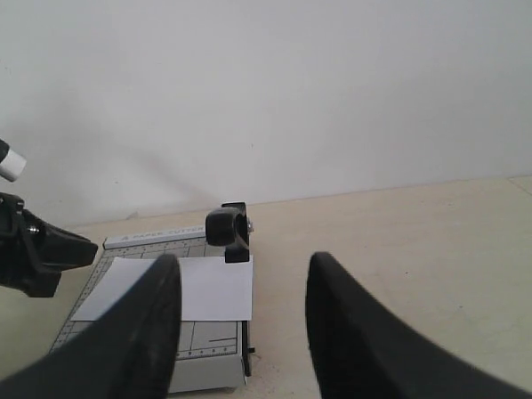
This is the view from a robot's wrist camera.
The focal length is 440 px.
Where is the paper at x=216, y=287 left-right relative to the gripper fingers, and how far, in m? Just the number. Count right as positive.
-0.027
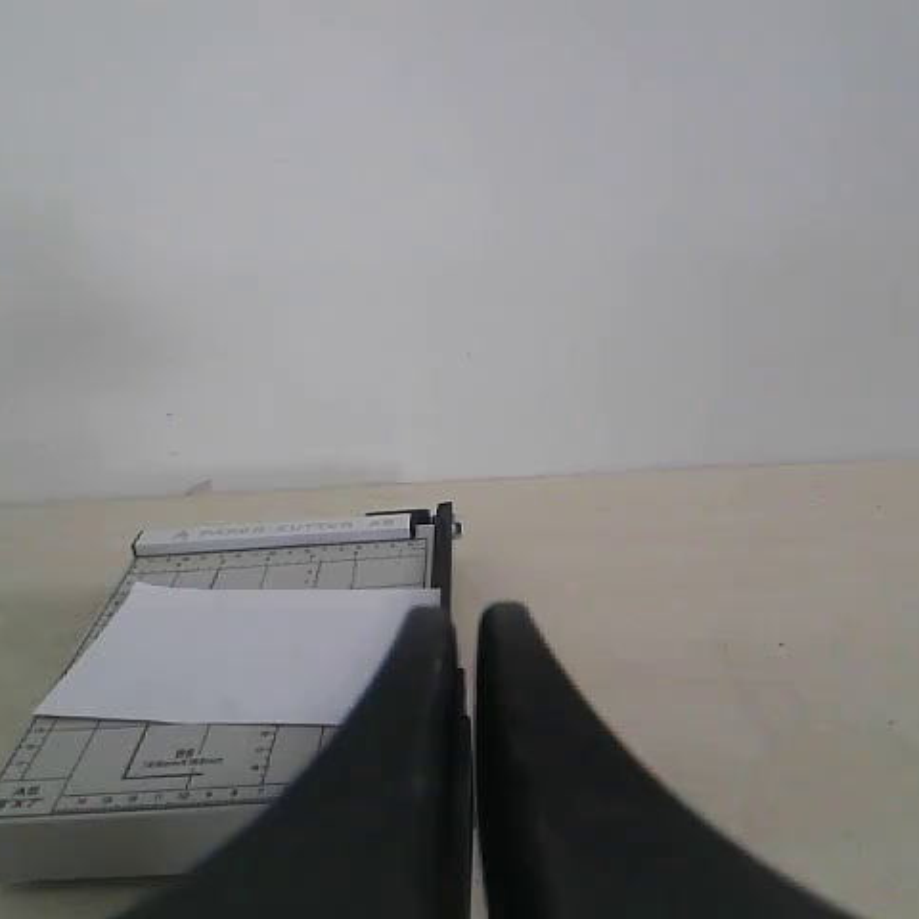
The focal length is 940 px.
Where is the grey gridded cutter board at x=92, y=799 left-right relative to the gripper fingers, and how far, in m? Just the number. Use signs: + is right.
-0.146
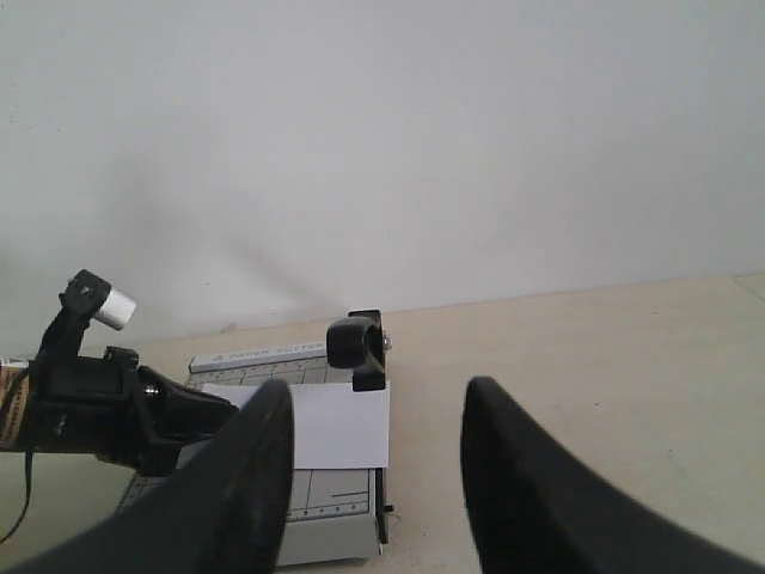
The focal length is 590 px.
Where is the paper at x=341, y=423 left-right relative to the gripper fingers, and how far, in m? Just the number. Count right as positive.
-0.027
